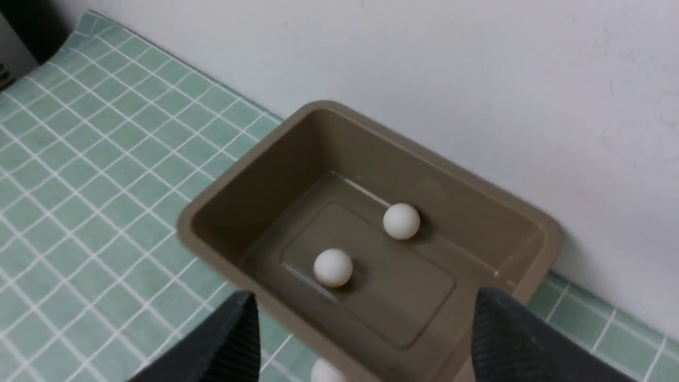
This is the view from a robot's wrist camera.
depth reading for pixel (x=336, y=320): 49 cm
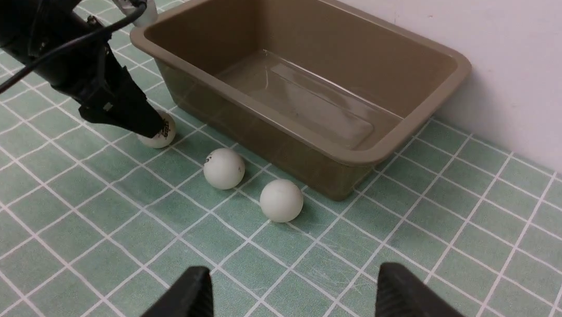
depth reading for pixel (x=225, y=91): 44 cm
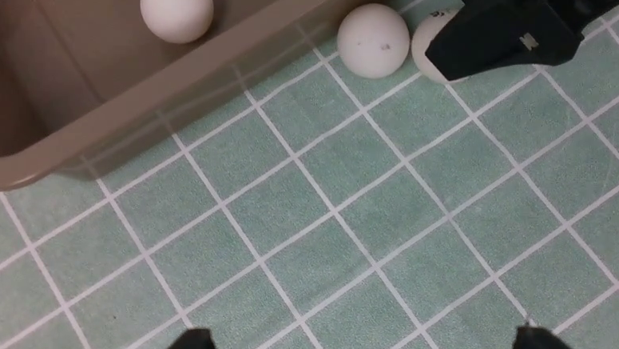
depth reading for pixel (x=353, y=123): 41 cm
